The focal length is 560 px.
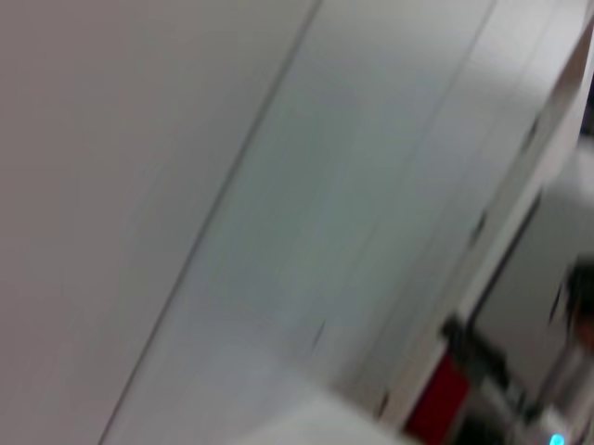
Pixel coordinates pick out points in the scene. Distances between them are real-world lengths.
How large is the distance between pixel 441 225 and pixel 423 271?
0.11 metres

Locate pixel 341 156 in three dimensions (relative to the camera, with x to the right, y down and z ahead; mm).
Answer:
(48, -66, 537)

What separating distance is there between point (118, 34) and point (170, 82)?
0.156 ft

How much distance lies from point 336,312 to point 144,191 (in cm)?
48.6

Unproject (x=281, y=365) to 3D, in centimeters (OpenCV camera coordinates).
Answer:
(-1.1, 17.6, 70.8)

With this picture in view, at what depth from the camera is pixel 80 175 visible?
29.5 centimetres

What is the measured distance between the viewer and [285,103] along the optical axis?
41.6 centimetres

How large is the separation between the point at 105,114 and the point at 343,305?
56.0 centimetres

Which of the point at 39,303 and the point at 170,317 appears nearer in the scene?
the point at 39,303

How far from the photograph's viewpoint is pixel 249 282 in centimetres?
51.6

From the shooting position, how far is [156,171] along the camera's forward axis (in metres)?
0.34

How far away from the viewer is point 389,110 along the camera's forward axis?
22.81 inches

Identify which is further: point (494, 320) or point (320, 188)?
point (494, 320)

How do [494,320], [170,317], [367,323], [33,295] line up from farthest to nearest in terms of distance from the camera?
[494,320] > [367,323] > [170,317] > [33,295]

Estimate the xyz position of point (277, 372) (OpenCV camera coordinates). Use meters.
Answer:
(-0.016, 0.184, 0.705)

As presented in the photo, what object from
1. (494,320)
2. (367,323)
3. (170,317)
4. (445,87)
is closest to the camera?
(170,317)

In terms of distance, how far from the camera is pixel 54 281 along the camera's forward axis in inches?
12.51

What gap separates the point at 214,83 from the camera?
345mm

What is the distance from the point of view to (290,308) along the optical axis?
63.7 cm

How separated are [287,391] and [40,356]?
482 mm

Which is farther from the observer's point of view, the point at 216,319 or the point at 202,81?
the point at 216,319

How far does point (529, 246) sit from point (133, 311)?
5.133 feet

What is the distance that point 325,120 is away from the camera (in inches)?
18.80
